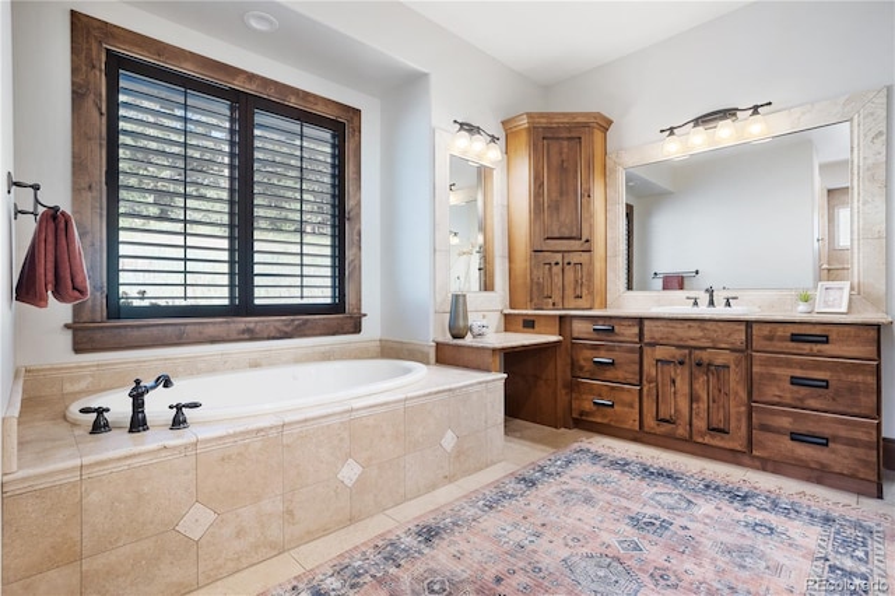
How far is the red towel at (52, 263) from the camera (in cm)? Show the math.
Edge pixels: (46, 209), (46, 307)
Physical size ≈ 39.5 cm
Size in the image = 307 - 209 = 98 px
Focal length ≈ 450 px
Depth = focal length × physical size / size in the image = 450 × 39.5 / 98 = 181.4 cm
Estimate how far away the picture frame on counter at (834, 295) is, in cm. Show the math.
Edge pixels: (815, 298), (849, 298)
Physical size ≈ 20.3 cm
Size in the image = 849 - 815 = 34 px
Depth = focal length × physical size / size in the image = 450 × 20.3 / 34 = 268.7 cm
